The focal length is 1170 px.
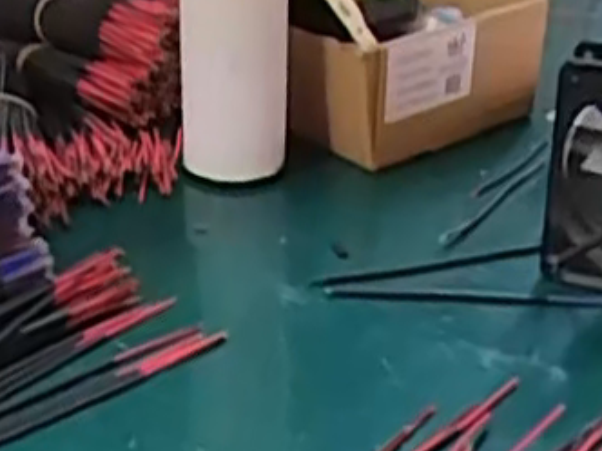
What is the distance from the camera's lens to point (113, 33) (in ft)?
2.43

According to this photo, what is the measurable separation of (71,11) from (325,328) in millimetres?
320

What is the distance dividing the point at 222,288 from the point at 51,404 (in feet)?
0.40

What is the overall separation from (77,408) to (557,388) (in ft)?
0.70

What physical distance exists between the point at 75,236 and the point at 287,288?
13.1 cm

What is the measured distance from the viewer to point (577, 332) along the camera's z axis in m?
0.58

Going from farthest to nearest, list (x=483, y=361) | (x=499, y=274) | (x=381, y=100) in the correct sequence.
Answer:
(x=381, y=100)
(x=499, y=274)
(x=483, y=361)

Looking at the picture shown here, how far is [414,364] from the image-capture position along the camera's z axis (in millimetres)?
534

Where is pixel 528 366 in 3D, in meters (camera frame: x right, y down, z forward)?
(0.104, 0.064, 0.541)

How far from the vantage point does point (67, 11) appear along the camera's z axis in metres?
0.77

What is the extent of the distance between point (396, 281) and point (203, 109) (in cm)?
17.5

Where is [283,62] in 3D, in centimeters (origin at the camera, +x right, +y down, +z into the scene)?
(-1.0, -9.6, 68.5)

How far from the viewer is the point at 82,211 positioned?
65.8cm

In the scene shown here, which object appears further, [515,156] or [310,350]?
[515,156]

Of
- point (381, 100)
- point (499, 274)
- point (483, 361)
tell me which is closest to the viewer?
point (483, 361)

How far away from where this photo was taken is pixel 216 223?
669mm

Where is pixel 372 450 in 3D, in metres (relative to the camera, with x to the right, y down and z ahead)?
(0.029, 0.090, 0.477)

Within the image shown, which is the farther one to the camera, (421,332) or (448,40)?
(448,40)

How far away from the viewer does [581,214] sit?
62.4 cm

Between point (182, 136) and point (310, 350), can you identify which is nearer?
point (310, 350)

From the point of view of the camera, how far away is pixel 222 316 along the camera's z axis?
0.56 m

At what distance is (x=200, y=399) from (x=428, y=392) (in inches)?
3.95

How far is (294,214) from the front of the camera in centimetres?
66.4
